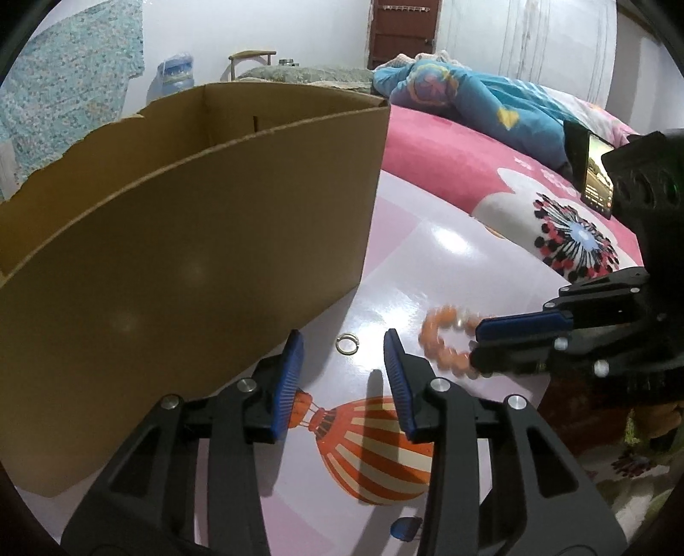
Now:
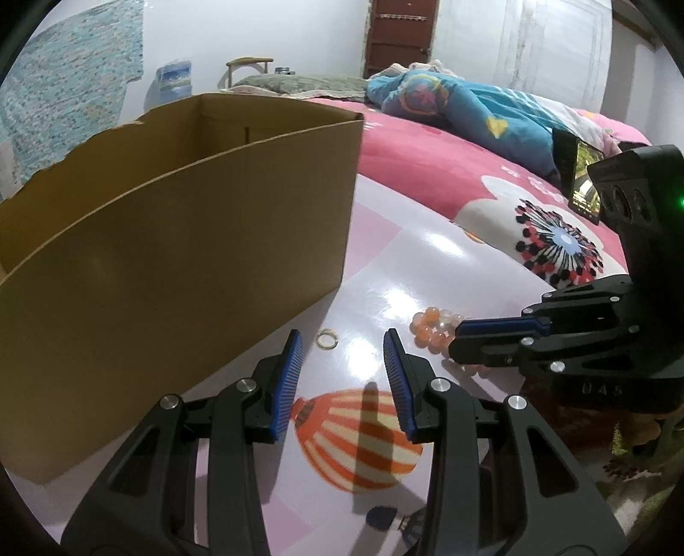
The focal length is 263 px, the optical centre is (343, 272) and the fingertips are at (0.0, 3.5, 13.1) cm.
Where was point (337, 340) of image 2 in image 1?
[358, 345]
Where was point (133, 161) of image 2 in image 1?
[135, 155]
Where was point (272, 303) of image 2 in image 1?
[288, 303]
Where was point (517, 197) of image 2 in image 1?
[533, 191]
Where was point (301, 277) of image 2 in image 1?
[318, 275]
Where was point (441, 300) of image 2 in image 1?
[460, 297]
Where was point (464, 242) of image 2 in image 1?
[484, 237]
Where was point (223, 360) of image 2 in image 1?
[236, 367]
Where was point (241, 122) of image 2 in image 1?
[249, 111]
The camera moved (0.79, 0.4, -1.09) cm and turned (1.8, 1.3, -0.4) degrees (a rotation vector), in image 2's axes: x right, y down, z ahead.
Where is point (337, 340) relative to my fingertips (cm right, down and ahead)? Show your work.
Match in image 1: (358, 345)
Lens distortion: small
Corrected for the turn = (358, 345) rotated by (-1.8, -1.3, 0.4) degrees = (352, 354)
Shift in x = 352 - 337 = 15 px
Pixels from centre = 352 - 343 = 9 px
Depth = (focal length * move right - pixels from centre * move ahead) / shift = (263 * 0.79 - 9 * (-1.09)) / 15 = (207.77 - (-9.81)) / 15 = 217.58 / 15 = 14.5 cm
Right of the camera: about -0.4 cm
Down from the camera: about 3.9 cm
From the fingertips = (right, down, depth) - fingertips = (-0.4, 3.9, 14.5) - (0.0, 3.5, 13.1) = (-0.4, 0.4, 1.4) cm
Between the fingers? maybe
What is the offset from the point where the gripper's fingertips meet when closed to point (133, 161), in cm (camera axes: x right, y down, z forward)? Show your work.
Match in image 1: (135, 155)
Lens distortion: too large to triangulate
Estimated depth: about 18.0 cm
Right of the camera: about -20.9 cm
Down from the camera: about -11.0 cm
From the fingertips = (right, down, depth) - fingertips = (-20.9, -11.0, 18.0) - (0.0, 3.5, 13.1) = (-20.9, -14.5, 4.9) cm
Between the fingers? no
